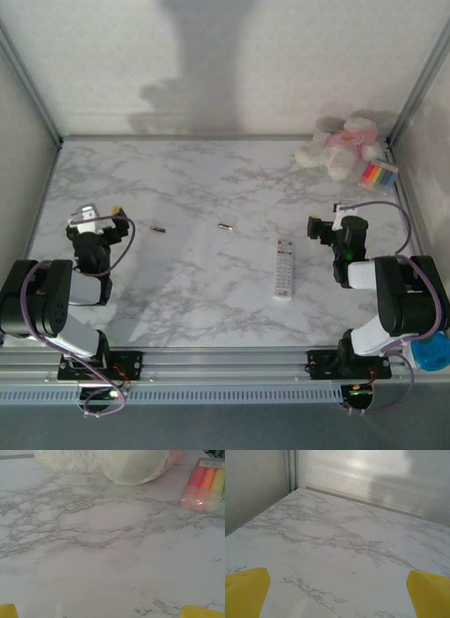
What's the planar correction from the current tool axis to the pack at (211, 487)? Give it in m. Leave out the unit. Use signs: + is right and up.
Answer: [0.160, 0.055]
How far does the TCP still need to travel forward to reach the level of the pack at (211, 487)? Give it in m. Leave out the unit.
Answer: 0.182
